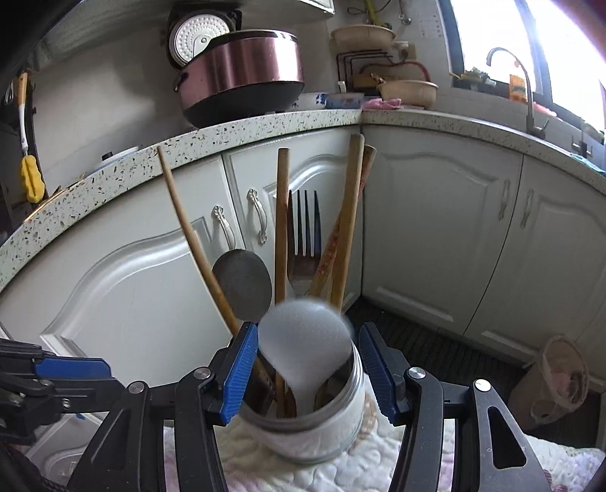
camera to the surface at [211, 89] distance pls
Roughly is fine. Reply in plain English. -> The estimated depth of the surface at [211, 89] from the camera is 0.34 metres.
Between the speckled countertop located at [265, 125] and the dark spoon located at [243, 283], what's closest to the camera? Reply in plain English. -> Weighing the speckled countertop located at [265, 125] against the dark spoon located at [243, 283] for camera distance, the nearer is the dark spoon.
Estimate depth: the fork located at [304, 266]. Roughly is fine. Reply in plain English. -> From the viewpoint of this photo, the fork located at [304, 266] is 0.15 metres away.
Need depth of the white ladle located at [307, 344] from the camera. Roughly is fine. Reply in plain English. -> From where the picture was taken, the white ladle located at [307, 344] is about 0.11 metres away.
